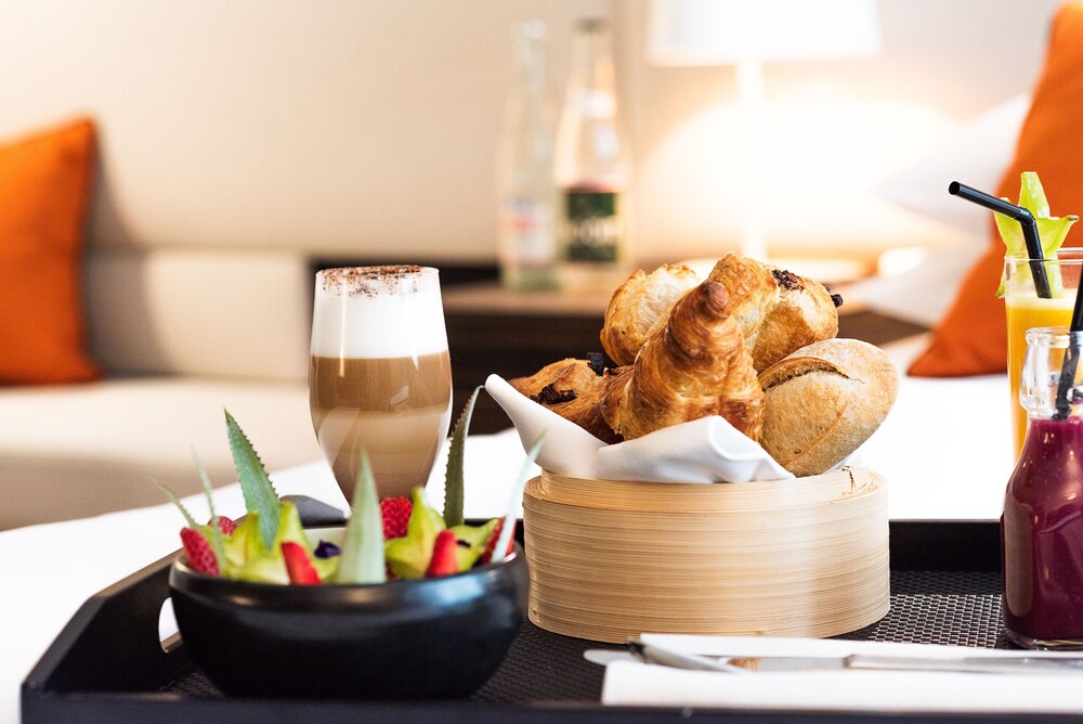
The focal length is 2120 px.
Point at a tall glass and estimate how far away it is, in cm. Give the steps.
Position in the image: (380, 374)
Edge pixels: (376, 268), (382, 498)
Apparent size = sqrt((382 - 376)^2 + (498 - 268)^2) = 230 px
Real size ≈ 12.2 cm
Depth = focal length * real size / apparent size = 2120 * 12.2 / 230 = 112.5 cm
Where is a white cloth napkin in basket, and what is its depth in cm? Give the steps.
Position in the image: (639, 453)
Edge pixels: (485, 388), (791, 475)
Apparent size = sqrt((791 - 485)^2 + (475 - 388)^2) = 318 px
Real size ≈ 14.2 cm
Depth = focal length * real size / apparent size = 2120 * 14.2 / 318 = 94.7 cm
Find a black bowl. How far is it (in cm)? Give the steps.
Position in the image: (351, 634)
Edge pixels: (182, 637), (520, 624)
Apparent size = sqrt((520 - 182)^2 + (637 - 624)^2) = 338 px
Real size ≈ 13.3 cm
Depth = focal length * real size / apparent size = 2120 * 13.3 / 338 = 83.4 cm
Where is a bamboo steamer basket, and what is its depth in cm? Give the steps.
Position in the image: (708, 556)
Edge pixels: (526, 559), (887, 553)
Apparent size = sqrt((887 - 526)^2 + (559 - 553)^2) = 361 px
Real size ≈ 16.3 cm
Depth = focal length * real size / apparent size = 2120 * 16.3 / 361 = 95.7 cm
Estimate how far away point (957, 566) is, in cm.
107.8
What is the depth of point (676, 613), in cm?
95.6
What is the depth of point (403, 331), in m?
1.13
